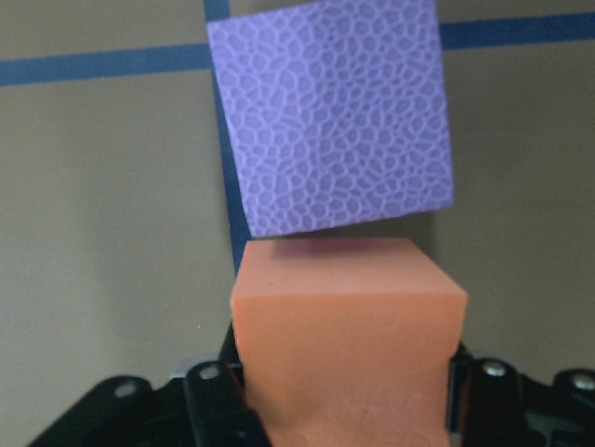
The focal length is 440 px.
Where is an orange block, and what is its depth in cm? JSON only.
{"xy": [348, 325], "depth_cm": 11.7}
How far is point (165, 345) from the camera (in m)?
0.207
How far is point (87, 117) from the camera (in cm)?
18.0
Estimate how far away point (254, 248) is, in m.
0.155
